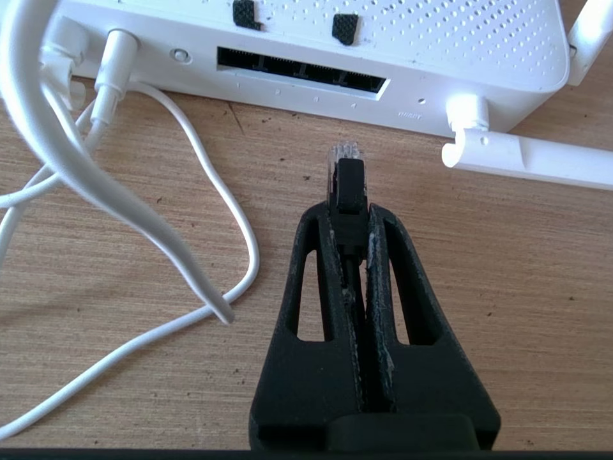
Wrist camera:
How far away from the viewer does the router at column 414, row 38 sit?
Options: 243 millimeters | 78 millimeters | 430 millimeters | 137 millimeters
137 millimeters
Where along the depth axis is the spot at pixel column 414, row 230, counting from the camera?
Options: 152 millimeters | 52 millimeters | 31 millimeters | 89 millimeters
152 millimeters
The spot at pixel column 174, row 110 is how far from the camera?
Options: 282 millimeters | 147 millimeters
147 millimeters
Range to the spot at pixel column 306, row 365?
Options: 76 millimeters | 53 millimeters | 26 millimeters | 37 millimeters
76 millimeters
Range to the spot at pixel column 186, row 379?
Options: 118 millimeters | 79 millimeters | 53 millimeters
118 millimeters
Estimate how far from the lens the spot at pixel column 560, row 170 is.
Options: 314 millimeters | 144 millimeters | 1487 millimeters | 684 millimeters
144 millimeters
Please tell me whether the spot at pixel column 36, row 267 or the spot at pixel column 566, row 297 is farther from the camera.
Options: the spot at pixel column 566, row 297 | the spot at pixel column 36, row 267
the spot at pixel column 566, row 297
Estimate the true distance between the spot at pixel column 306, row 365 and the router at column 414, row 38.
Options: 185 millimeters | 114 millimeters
114 millimeters
